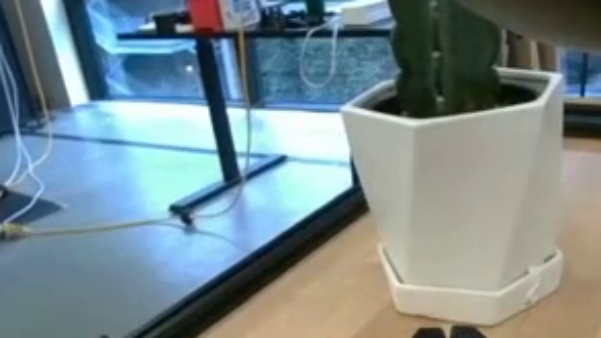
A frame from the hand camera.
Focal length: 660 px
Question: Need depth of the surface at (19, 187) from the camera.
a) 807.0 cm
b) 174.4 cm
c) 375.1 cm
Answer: c) 375.1 cm

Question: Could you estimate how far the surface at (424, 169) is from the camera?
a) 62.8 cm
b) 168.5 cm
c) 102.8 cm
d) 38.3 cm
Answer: d) 38.3 cm

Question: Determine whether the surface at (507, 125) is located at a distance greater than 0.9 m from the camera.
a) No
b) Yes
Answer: a) No

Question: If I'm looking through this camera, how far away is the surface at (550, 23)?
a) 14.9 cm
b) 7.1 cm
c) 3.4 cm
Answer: a) 14.9 cm

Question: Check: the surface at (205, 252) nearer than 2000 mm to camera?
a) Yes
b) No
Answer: b) No

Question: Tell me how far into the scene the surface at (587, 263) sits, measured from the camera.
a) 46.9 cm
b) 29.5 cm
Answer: a) 46.9 cm

